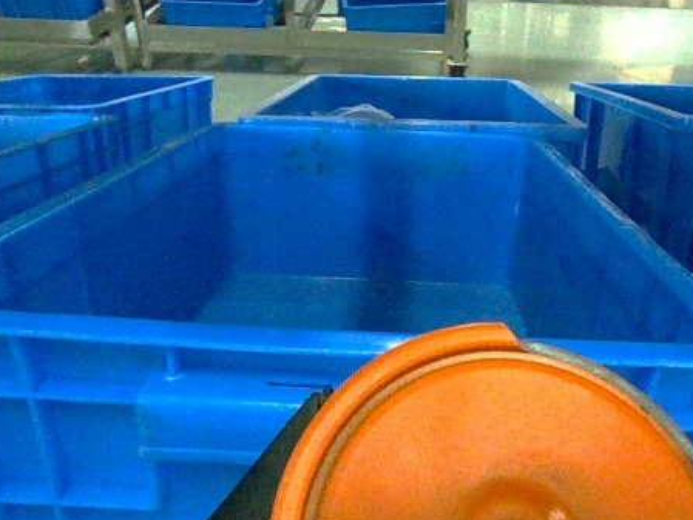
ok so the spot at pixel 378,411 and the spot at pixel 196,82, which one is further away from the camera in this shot The spot at pixel 196,82
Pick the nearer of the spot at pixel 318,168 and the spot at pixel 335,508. The spot at pixel 335,508
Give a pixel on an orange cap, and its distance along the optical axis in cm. 516,503, 6.1 cm
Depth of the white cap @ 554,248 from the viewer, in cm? I can't see the white cap here.
